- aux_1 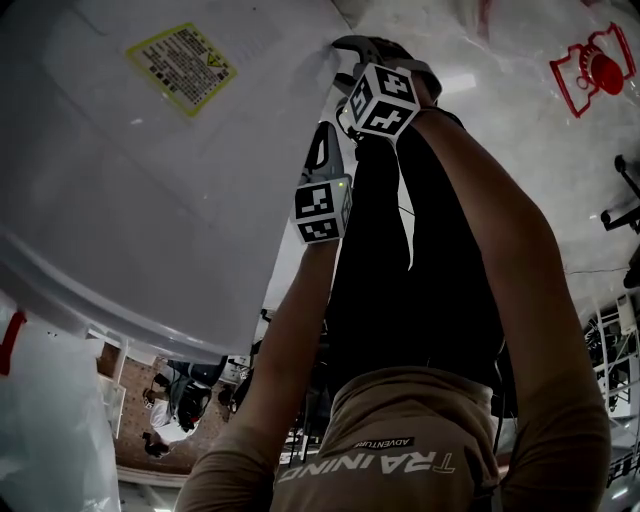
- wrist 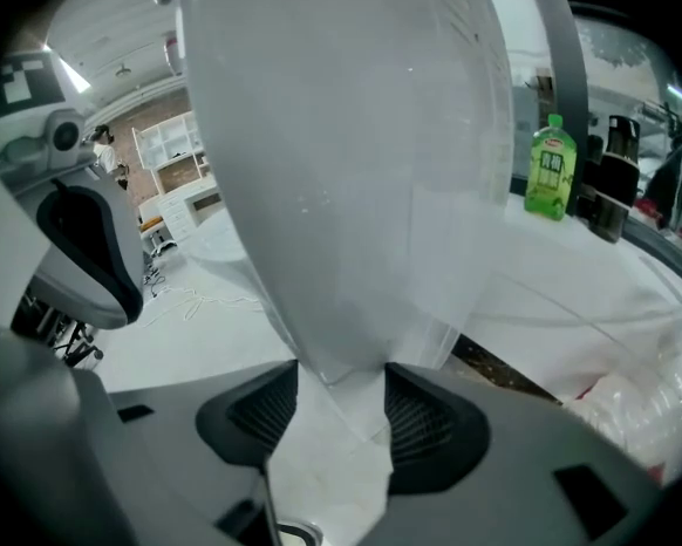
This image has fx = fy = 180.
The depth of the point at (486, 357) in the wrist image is 13.7 inches.
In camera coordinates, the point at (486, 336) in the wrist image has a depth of 13.5 inches.
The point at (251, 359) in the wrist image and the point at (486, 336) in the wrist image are 27.2 inches apart.
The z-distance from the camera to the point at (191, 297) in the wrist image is 34.9 inches.
